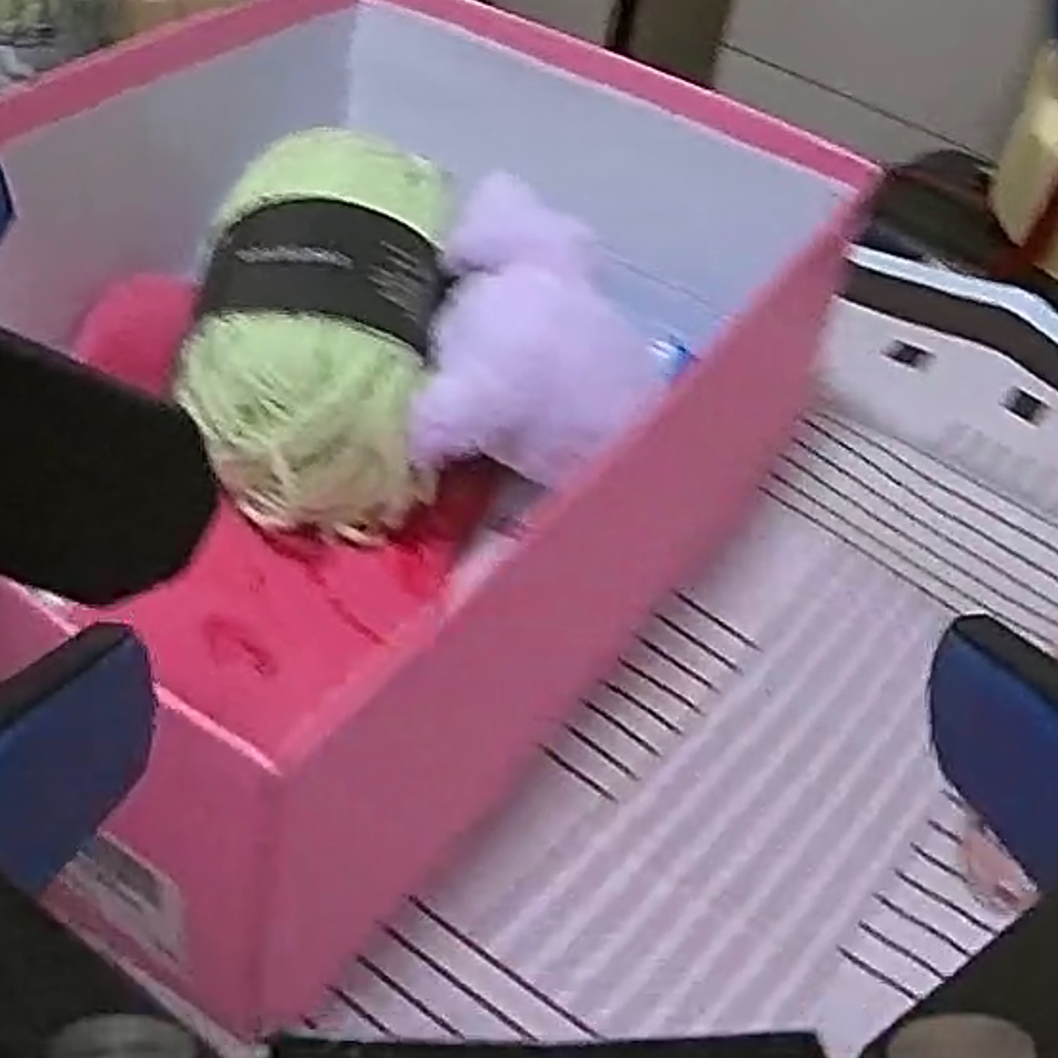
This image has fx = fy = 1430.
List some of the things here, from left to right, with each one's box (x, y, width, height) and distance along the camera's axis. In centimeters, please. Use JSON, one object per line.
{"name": "green yarn ball", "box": [173, 128, 279, 410], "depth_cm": 36.3}
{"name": "purple plush toy", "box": [412, 173, 251, 315], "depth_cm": 36.4}

